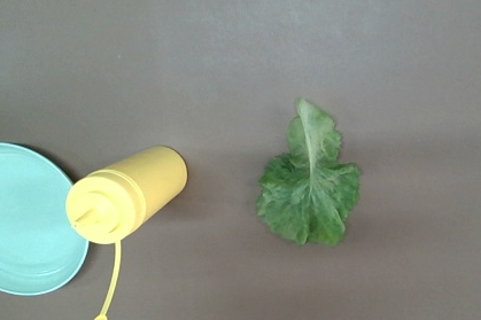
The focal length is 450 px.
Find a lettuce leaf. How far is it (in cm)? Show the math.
Location: (310, 190)
Edges: (287, 238), (338, 132)
Size in pixels = √((338 - 287)² + (238 - 132)²) = 118 px
Actual size ≈ 14.0 cm
Depth = focal length × actual size / size in pixels = 450 × 14.0 / 118 = 53.4 cm
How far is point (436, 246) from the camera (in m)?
0.539
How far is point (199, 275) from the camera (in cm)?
57.5
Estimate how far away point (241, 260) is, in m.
0.565
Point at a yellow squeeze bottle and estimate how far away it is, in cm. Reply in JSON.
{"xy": [118, 196], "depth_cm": 37.8}
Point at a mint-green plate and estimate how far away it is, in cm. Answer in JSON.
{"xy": [4, 226], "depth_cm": 56.9}
